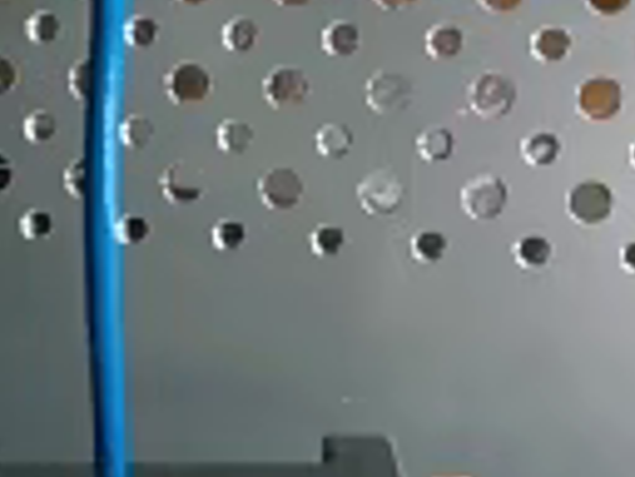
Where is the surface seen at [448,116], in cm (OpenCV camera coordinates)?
(2.6, -2.4, 30.2)

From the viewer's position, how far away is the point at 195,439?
30.8 centimetres

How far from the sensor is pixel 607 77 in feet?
0.989

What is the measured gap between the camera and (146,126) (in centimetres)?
30.3

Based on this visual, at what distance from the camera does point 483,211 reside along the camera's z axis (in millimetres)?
307

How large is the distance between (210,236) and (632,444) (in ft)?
0.308

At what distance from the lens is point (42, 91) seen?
30.2 centimetres

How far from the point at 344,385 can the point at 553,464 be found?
0.146 ft

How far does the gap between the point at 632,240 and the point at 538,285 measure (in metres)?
0.020

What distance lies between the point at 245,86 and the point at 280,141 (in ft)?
0.042

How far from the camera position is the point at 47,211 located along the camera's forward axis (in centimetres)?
30.4

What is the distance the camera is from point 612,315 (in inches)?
12.01

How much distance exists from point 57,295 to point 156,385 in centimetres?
2.8

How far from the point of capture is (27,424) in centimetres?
30.8

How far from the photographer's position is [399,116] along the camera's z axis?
302 mm

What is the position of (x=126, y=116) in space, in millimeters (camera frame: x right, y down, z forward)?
(-38, -25, 301)

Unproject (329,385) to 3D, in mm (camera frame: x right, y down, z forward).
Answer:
(3, 30, 307)

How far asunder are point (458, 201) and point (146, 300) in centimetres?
6.6
